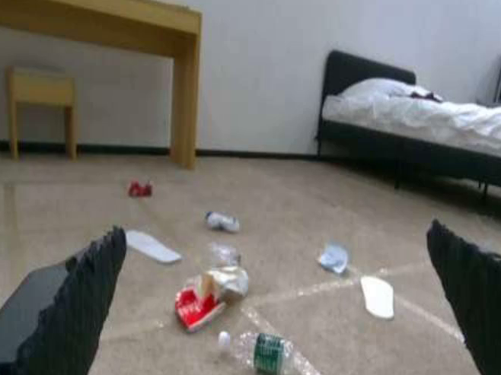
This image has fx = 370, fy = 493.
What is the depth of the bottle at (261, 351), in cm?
84.6
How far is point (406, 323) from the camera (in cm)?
111.7
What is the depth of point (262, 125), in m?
3.408
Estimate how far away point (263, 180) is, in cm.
266.0
